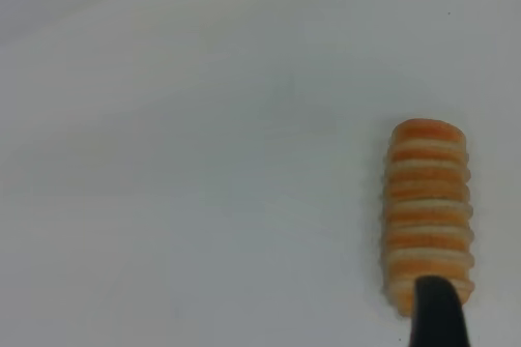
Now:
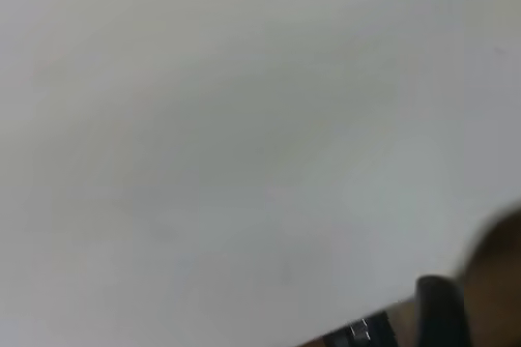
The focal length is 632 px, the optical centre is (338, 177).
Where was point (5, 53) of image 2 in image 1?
[152, 346]
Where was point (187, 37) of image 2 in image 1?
out of view
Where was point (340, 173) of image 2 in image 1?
out of view
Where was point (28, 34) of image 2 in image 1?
[177, 332]
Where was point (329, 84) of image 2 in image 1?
out of view
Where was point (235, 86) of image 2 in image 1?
out of view
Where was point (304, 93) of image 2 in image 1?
out of view
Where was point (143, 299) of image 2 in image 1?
out of view
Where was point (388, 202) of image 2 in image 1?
out of view
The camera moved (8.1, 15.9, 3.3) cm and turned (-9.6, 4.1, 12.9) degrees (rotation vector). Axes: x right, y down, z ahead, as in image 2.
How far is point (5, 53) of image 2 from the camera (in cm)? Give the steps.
Same point in image 1: (152, 346)
Lens distortion: small
Without the rotation = (152, 346) rotated by (9.6, -4.1, -12.9) degrees = (140, 281)
Parallax in y = 281 - 53 = 228 px
Pixels from centre = 281 - 177 = 104 px
Depth = (focal length * move down - pixels from centre * move ahead) / parallax = (632 * 15.9 - 104 * 3.3) / 228 = (10048.8 - 343.2) / 228 = 9705.6 / 228 = 42.6 cm
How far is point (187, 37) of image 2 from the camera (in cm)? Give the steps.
Same point in image 1: out of view, so can't triangulate
Depth ≈ 43.6 cm
